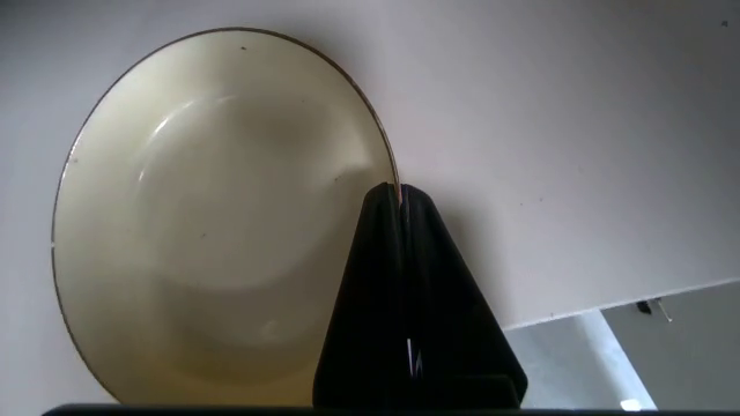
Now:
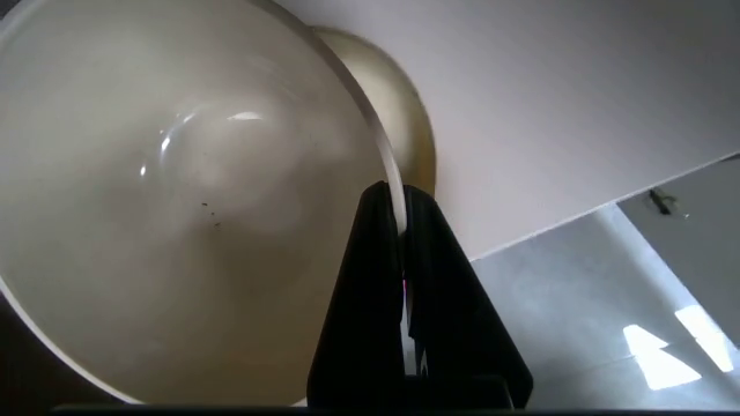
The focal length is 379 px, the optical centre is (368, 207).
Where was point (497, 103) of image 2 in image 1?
[491, 151]
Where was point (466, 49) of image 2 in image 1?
[463, 78]
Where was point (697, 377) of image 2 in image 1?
out of view
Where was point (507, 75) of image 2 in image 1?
[507, 119]
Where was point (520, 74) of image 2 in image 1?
[524, 121]
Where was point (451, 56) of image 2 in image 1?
[443, 83]
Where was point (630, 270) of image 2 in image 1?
[587, 360]
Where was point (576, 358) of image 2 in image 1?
out of view
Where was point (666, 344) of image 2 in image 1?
out of view
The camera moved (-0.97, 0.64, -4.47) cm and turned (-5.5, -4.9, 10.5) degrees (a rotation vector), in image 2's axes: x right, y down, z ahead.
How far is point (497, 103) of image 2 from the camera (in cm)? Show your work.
Match in image 1: (491, 151)
Lens distortion: small
Corrected for the turn = (491, 151) rotated by (5.5, 4.9, -10.5) degrees = (514, 85)
Shift in y = 85 - 103 = -18 px
Pixels from centre = 85 - 207 = -122 px
Depth = (focal length × move down - pixels from centre × move ahead) / shift = (379 × 0.64 - (-122) × (-4.47)) / (-18) = (242.56 - 545.34) / (-18) = -302.78 / (-18) = 16.8 cm
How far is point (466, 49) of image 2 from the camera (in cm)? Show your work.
Match in image 1: (463, 78)
Lens distortion: small
Corrected for the turn = (463, 78) rotated by (5.5, 4.9, -10.5) degrees = (472, 13)
Shift in y = 13 - 49 = -36 px
Pixels from centre = 13 - 207 = -194 px
Depth = (focal length × move down - pixels from centre × move ahead) / shift = (379 × 0.64 - (-194) × (-4.47)) / (-36) = (242.56 - 867.18) / (-36) = -624.62 / (-36) = 17.4 cm
